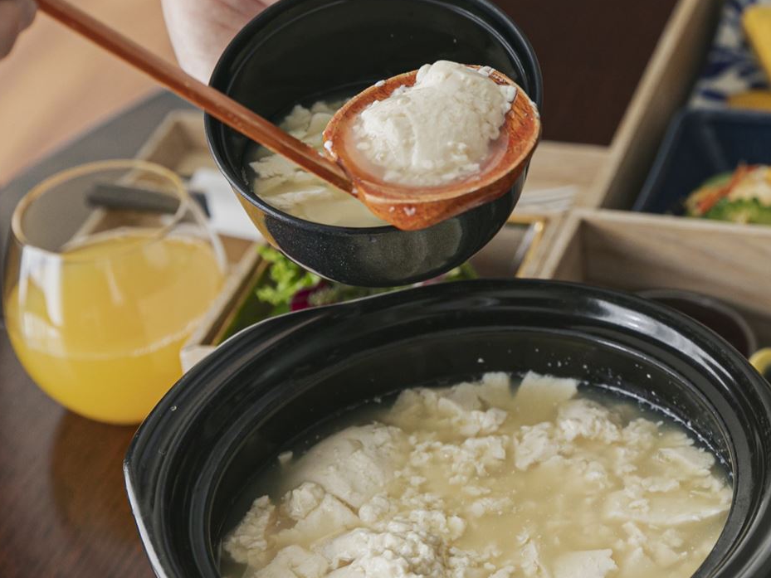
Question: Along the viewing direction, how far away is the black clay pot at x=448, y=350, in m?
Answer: 0.689 metres

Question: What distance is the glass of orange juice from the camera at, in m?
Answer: 0.774 metres

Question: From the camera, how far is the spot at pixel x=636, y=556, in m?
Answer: 0.640 metres

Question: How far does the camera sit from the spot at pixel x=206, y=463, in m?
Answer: 0.642 metres

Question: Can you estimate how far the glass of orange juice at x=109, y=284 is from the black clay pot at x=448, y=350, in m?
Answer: 0.157 metres

